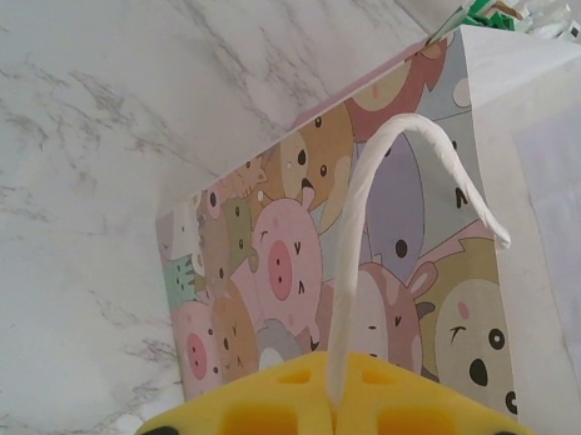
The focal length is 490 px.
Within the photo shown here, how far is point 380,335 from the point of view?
6.66 inches

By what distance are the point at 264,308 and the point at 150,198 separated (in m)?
0.157

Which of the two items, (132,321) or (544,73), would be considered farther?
(132,321)

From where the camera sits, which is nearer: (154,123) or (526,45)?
(526,45)

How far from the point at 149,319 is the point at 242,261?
115 mm

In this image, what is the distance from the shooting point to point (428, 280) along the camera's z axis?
15.2cm

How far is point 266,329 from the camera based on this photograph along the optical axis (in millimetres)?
247

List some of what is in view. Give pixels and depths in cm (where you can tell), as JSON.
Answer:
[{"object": "handle", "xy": [353, 215]}, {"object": "bag", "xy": [309, 278], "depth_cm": 21.2}]

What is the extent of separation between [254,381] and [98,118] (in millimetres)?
319

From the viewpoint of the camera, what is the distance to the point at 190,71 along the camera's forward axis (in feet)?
1.337

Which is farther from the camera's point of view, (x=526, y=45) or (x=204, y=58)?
(x=204, y=58)

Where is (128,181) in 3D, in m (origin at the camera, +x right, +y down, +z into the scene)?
(-0.114, -0.025, 0.355)

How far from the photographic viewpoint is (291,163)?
220mm

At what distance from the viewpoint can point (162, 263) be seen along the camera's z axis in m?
0.355

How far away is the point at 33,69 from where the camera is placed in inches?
13.21

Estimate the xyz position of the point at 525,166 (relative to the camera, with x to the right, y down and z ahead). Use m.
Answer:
(0.112, -0.024, 0.224)

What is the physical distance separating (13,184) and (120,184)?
0.213 feet

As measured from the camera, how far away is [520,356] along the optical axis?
9.01 inches
